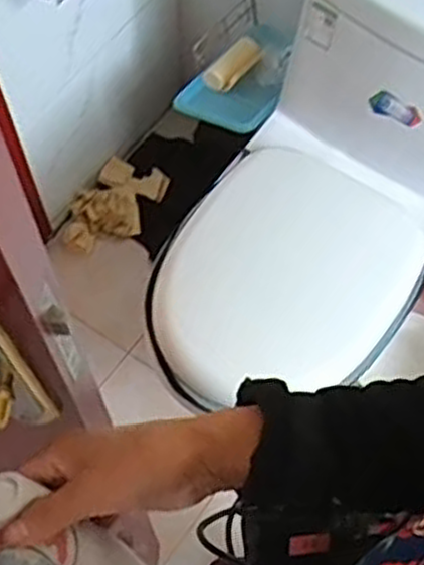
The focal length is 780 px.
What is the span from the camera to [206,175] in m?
1.514

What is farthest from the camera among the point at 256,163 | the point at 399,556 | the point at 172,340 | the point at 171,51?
the point at 171,51

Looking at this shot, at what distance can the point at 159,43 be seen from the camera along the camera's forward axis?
4.969ft

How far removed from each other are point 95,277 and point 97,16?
481 mm

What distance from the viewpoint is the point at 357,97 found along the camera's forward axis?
1.156 meters

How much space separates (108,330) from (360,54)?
0.738 meters

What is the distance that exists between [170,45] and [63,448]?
121.4 centimetres

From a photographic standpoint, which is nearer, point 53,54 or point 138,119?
point 53,54

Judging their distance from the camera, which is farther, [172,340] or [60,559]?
[172,340]

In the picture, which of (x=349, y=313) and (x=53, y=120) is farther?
(x=53, y=120)

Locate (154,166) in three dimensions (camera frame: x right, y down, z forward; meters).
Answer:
(-0.116, -0.232, 1.593)

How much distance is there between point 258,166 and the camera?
1.170 metres

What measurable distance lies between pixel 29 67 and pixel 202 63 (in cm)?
30.6

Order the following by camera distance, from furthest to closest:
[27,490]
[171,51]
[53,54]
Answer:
[171,51], [53,54], [27,490]

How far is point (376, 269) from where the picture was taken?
113.9 cm

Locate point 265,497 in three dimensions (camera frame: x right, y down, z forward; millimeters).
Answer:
(30, 121, 435)

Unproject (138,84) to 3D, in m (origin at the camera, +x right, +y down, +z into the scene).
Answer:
(-0.143, -0.380, 1.539)

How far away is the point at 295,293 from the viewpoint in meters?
1.112

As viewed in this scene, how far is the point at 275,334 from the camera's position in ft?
3.640

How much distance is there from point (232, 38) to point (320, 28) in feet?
1.032

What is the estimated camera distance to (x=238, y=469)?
0.423m

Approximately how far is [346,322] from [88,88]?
0.697m

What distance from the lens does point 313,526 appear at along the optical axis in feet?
1.441
